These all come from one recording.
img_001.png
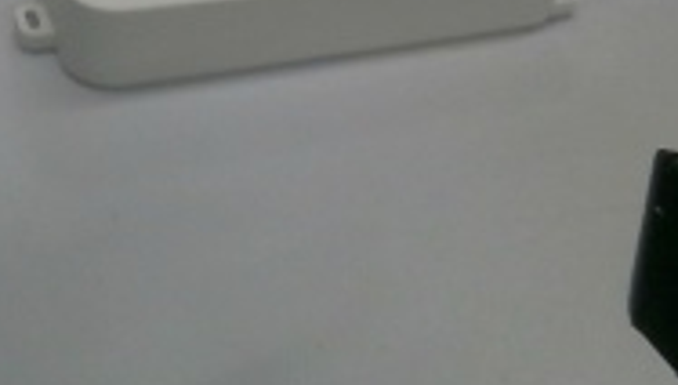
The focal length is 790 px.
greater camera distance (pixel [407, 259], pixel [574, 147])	pixel [574, 147]
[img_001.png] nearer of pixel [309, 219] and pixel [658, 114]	pixel [309, 219]
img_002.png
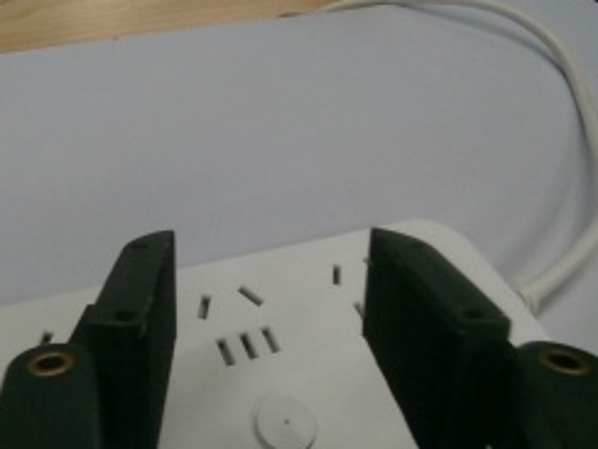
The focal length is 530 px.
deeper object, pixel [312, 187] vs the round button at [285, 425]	pixel [312, 187]
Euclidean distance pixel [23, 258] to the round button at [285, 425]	0.109 m
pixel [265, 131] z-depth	0.253 m
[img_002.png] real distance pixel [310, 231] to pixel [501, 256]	0.081 m
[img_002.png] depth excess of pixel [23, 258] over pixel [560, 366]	0.097 m
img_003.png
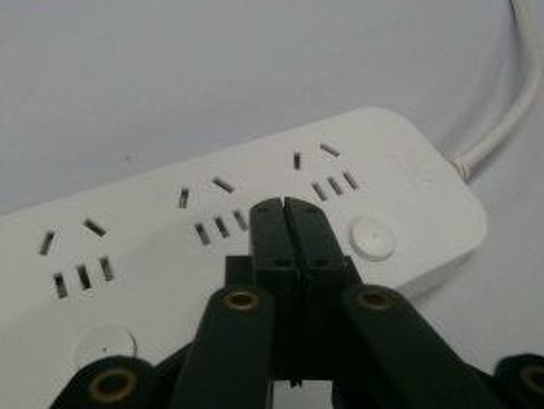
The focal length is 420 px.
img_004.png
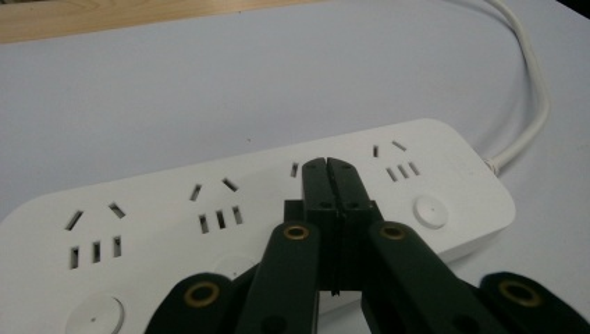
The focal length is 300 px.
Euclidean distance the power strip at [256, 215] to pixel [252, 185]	0.013 m
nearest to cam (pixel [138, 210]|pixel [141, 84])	pixel [138, 210]
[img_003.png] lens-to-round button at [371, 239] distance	0.131 m
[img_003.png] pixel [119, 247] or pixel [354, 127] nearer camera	pixel [119, 247]
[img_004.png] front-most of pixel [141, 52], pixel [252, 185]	pixel [252, 185]
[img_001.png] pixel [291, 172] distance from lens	0.247 m
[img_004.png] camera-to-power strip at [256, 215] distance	0.118 m
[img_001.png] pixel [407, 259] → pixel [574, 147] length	0.088 m
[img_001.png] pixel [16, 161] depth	0.224 m
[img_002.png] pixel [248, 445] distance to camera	0.119 m
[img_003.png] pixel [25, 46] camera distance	0.201 m
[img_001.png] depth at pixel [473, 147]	0.274 m
